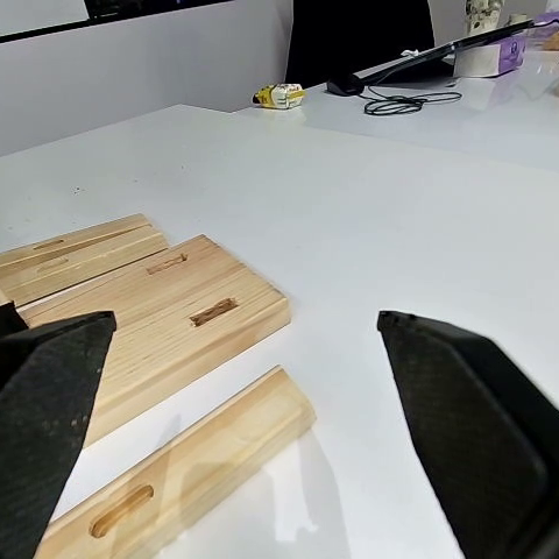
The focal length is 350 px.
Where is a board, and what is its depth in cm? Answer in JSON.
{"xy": [163, 495], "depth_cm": 16.8}
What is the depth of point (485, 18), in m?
0.877
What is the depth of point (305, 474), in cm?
18.2
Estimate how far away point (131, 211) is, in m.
0.467
